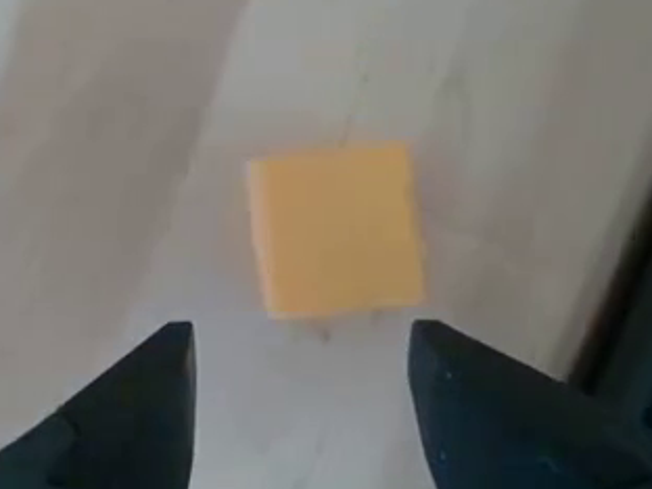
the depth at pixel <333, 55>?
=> 6.0 inches
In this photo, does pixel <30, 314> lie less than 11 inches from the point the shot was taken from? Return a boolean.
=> true
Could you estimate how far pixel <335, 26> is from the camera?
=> 6.0 inches
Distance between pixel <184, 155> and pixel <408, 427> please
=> 3.2 inches
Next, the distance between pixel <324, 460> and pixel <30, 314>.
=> 3.1 inches
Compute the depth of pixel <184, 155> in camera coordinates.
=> 6.0 inches
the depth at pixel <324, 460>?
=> 6.3 inches
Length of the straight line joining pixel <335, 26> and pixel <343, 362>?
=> 3.0 inches
